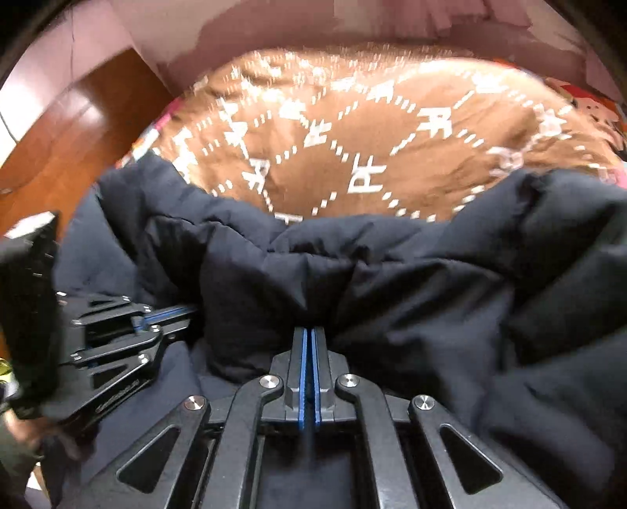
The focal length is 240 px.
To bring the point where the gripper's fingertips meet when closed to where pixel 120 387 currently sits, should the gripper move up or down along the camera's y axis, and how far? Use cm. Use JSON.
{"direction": "down", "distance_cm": 2.5}

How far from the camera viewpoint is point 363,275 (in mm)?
103

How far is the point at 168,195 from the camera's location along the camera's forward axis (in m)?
0.161

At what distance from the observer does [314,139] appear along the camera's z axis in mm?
197

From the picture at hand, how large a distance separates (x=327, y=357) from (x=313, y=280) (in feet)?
0.120

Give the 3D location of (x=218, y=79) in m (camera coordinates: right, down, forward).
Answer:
(-0.219, -0.460, 0.413)

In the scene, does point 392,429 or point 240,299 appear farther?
point 240,299

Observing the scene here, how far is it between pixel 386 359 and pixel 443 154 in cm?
14.0

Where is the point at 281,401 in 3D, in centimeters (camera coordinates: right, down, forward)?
(-0.9, 4.3, 7.1)

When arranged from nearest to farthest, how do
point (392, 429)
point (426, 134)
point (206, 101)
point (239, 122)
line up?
point (392, 429) → point (426, 134) → point (239, 122) → point (206, 101)

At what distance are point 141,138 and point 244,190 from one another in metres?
0.634

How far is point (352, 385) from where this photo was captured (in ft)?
0.243

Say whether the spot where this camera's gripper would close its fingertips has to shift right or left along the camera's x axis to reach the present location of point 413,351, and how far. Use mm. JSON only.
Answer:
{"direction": "right", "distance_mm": 41}

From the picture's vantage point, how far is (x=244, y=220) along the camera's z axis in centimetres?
13.8

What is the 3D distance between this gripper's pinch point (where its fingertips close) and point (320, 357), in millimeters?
38

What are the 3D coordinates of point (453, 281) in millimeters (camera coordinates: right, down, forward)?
(57, 4, 83)

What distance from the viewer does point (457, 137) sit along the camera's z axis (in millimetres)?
130

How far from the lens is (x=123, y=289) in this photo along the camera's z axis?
16.3 centimetres

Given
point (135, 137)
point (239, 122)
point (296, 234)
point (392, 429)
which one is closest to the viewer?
point (392, 429)

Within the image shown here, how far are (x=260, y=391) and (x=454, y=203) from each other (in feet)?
0.502

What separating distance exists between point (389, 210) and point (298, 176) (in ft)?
0.273

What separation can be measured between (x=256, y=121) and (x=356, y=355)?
26.5 cm

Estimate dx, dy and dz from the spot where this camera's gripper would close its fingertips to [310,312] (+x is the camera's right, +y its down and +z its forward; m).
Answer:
(0.000, -0.016, -0.012)

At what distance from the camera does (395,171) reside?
0.156m

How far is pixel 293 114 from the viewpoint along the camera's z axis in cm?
22.4

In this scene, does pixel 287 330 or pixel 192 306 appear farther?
pixel 192 306

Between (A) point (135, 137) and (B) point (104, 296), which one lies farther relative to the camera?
(A) point (135, 137)
